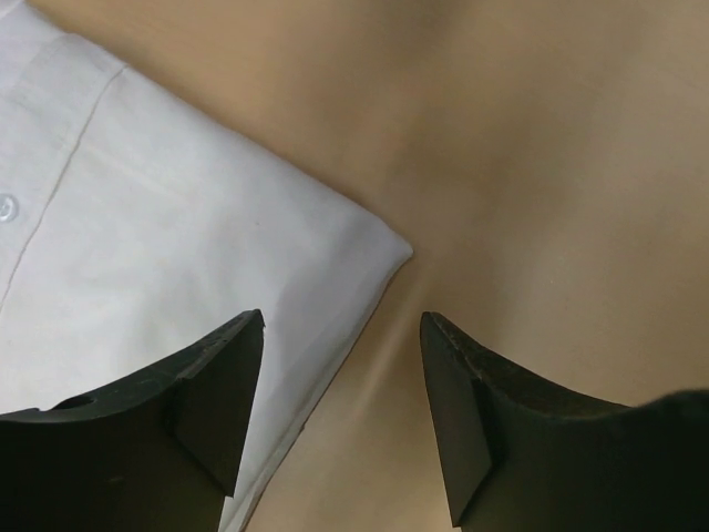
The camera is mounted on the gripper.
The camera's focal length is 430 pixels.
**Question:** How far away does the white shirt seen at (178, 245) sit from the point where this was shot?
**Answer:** 17.9 cm

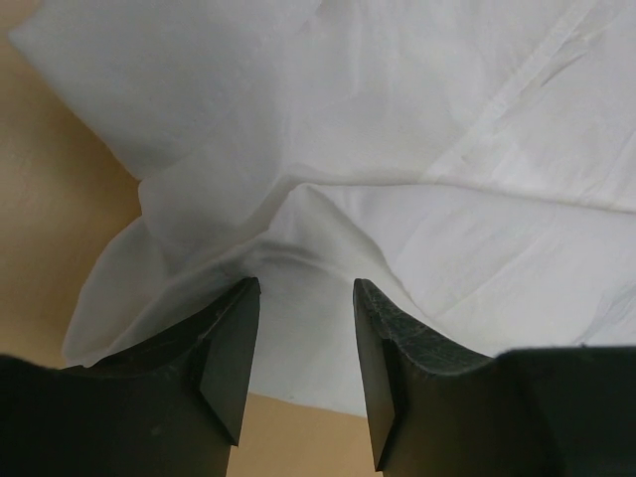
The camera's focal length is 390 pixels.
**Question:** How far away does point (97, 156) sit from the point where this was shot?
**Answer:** 11.0 cm

